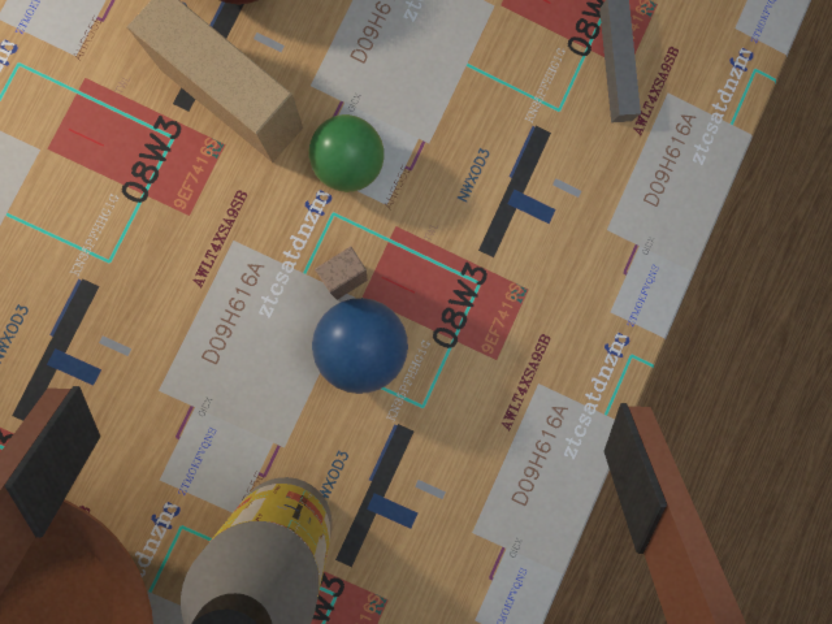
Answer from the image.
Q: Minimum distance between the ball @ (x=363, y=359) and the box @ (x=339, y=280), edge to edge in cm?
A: 0.4
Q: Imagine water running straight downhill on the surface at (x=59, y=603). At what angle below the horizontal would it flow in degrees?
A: 0
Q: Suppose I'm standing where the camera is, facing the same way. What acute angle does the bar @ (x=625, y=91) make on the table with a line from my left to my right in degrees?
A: 85
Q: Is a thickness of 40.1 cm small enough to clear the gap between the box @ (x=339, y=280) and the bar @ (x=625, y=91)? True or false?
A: False
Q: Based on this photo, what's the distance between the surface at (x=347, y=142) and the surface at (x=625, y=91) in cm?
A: 17.7
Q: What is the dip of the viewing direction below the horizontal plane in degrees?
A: 85
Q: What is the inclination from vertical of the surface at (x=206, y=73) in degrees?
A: 90
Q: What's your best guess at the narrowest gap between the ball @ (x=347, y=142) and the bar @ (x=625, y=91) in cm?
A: 14.7
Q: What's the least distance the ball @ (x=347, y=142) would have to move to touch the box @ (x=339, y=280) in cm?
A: 3.7
